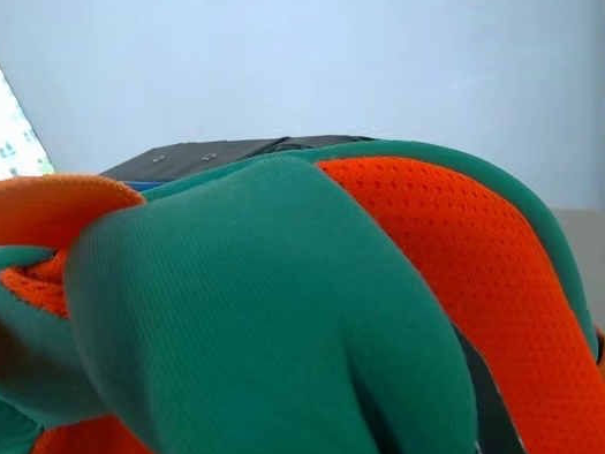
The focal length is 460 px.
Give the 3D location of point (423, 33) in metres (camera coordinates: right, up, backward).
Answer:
(0.174, 0.277, -0.647)

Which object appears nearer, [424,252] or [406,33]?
[424,252]

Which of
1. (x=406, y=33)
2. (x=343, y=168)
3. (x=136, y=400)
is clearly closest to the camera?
(x=136, y=400)

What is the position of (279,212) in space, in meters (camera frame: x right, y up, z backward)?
(-0.003, 0.002, -0.066)

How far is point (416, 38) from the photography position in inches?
25.74

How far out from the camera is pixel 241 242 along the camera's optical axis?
6.2cm

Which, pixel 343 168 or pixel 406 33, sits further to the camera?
pixel 406 33

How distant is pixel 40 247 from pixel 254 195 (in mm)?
39

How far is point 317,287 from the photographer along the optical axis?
0.06 metres

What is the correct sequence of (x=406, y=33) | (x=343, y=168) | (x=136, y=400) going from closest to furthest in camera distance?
(x=136, y=400) → (x=343, y=168) → (x=406, y=33)

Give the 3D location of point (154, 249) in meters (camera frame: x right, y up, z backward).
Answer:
(-0.021, -0.003, -0.063)

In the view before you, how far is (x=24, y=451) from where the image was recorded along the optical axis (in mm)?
91

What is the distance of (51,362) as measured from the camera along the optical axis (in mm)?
74

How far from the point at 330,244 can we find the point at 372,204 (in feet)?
0.07

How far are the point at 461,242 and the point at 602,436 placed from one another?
50 millimetres

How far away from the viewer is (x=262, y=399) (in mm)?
57

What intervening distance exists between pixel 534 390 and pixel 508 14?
626mm

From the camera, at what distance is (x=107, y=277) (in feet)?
0.21

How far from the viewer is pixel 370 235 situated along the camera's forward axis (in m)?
0.07

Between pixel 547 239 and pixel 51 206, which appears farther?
pixel 547 239

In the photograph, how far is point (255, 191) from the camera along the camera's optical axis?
0.07m

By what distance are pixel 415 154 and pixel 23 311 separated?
77 mm
